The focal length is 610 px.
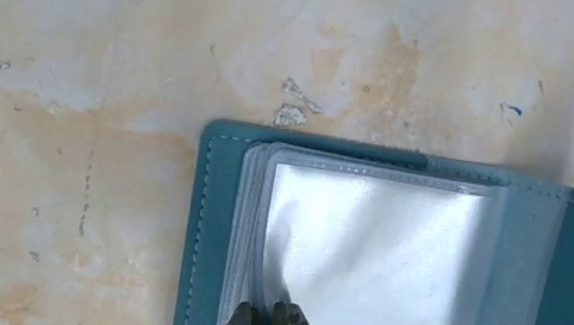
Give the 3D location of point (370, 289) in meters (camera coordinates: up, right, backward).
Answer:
(-0.033, 0.021, -0.154)

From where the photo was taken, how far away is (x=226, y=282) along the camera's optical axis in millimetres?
152

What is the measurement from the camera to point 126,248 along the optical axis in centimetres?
15.5

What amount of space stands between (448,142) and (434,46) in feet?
0.08

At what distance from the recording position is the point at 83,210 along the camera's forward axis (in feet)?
0.50

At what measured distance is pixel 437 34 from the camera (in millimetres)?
153

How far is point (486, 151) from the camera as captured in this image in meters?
0.16

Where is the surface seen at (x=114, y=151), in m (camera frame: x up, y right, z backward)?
(0.002, -0.042, -0.150)

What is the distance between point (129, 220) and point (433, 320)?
0.276ft

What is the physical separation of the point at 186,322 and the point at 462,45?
101 mm

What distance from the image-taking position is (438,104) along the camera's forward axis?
156 mm

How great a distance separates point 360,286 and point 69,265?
0.07 meters

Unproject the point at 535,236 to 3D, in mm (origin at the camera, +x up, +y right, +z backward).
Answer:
(-19, 63, -152)

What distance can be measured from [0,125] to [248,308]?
0.07 meters

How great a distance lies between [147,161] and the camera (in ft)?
0.50

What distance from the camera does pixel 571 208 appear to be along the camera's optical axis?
0.15m

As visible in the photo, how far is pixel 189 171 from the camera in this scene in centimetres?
15.3
